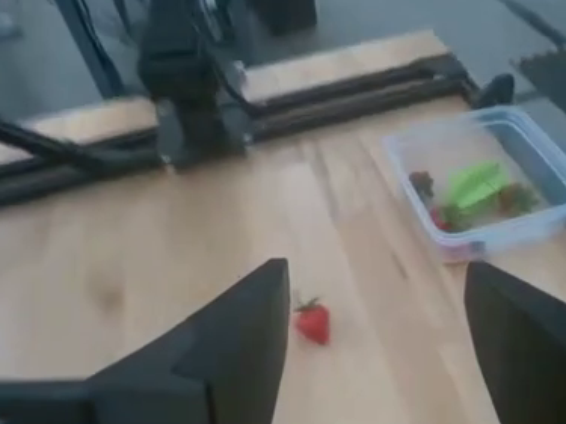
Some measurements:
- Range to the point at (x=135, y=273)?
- Looks like 0.575 m.
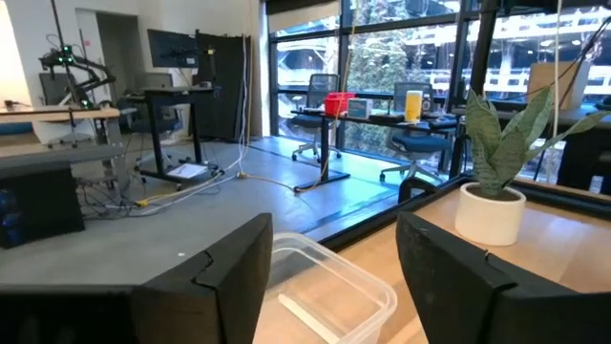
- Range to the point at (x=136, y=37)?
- Looks like 4.158 m.
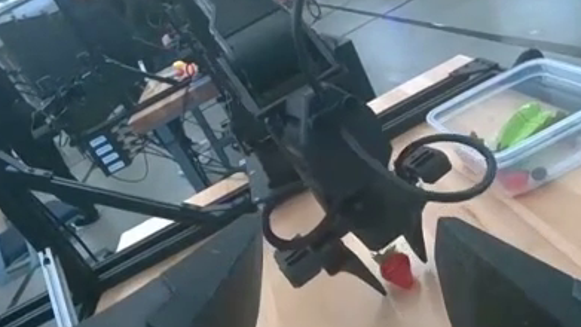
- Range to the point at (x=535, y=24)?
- Looks like 2.671 m.
